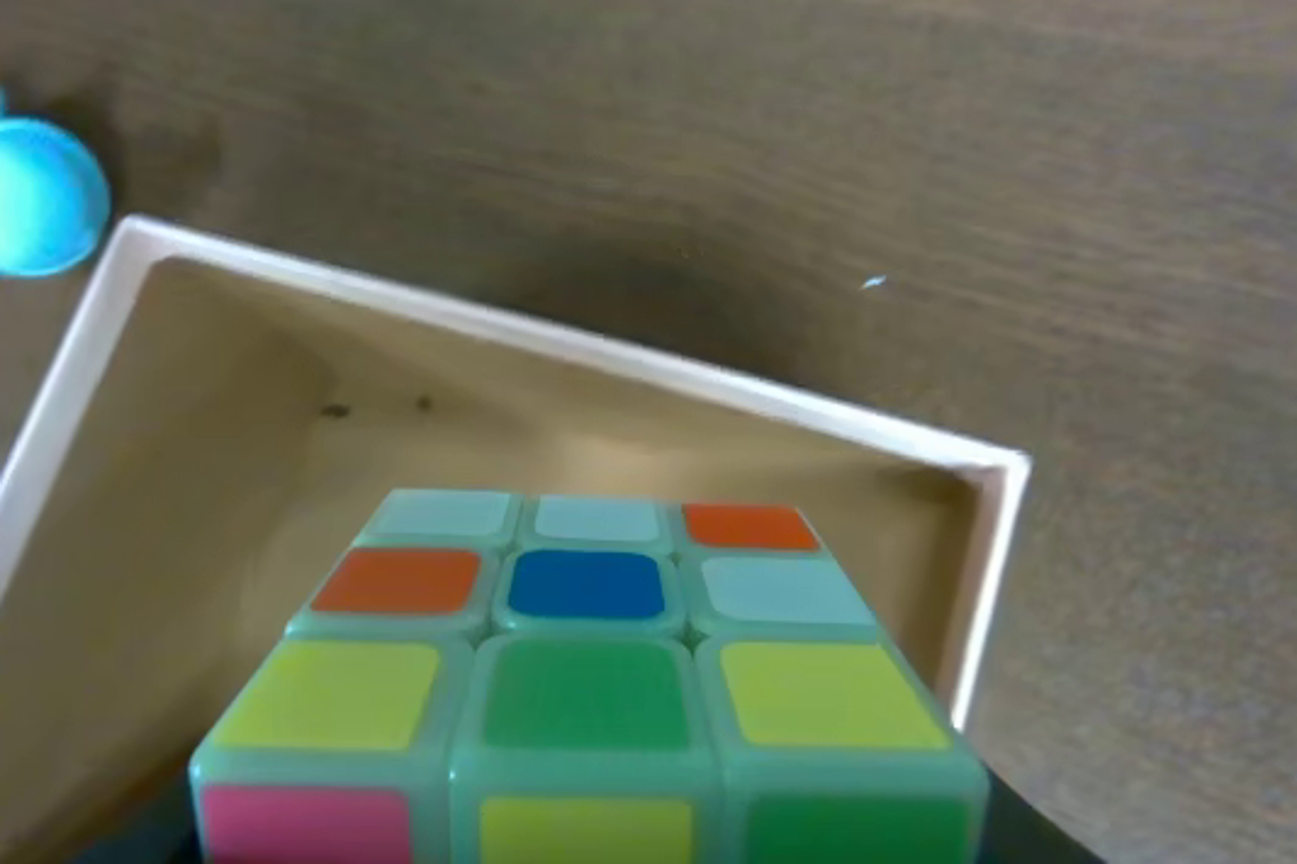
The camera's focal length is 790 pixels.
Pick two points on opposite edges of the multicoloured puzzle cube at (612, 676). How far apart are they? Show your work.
True span ≈ 5.7 cm
Edge pixels: (256, 676), (913, 676)
Span in pixels = 913 − 256 = 657 px
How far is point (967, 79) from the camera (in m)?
0.255
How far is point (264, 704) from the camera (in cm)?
6.4
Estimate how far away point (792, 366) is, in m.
0.242
